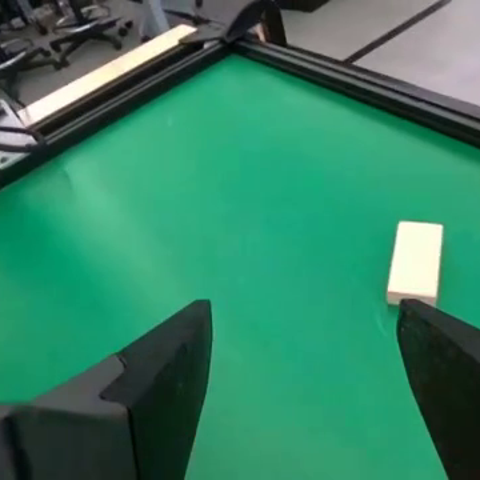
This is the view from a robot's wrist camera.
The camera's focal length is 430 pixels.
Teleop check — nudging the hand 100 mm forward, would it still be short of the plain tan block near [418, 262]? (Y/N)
Y
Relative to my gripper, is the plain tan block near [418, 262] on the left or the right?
Easy: right.
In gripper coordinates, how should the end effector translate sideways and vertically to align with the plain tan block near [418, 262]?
Go 90 mm to the right and 55 mm down.
